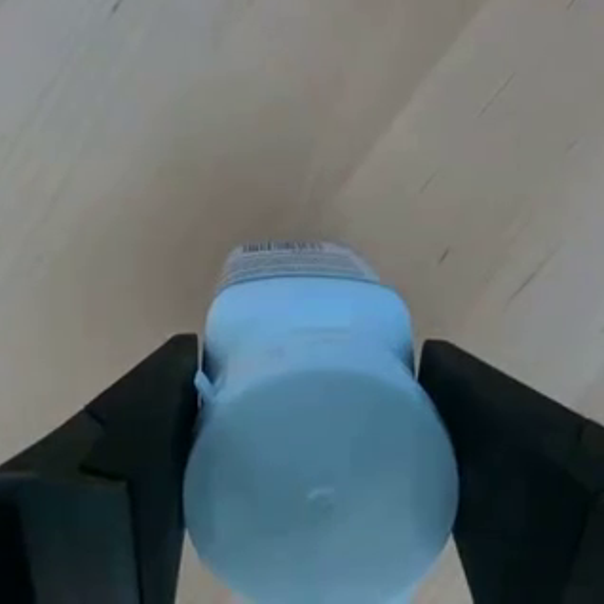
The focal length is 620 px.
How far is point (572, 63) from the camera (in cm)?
16.0
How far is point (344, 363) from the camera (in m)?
0.081
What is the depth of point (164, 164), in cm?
15.6
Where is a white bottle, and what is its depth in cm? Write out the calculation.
Pixel: (320, 487)
Endpoints: (199, 420), (440, 425)
Size in pixels = √((440 − 199)² + (425 − 420)²) = 241 px
Actual size ≈ 3.2 cm
Distance = focal length × actual size / size in pixels = 620 × 3.2 / 241 = 8.2 cm
